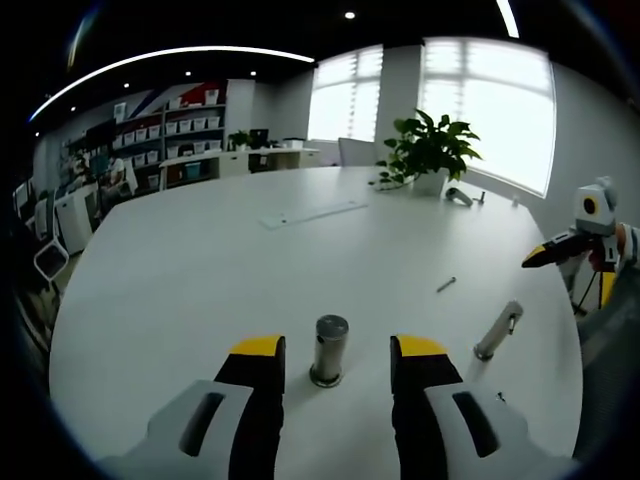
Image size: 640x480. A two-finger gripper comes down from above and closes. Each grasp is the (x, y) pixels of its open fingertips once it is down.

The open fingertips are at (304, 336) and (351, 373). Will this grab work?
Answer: Yes

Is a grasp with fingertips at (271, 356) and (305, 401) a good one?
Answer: No

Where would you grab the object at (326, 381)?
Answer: [[299, 348], [359, 356]]

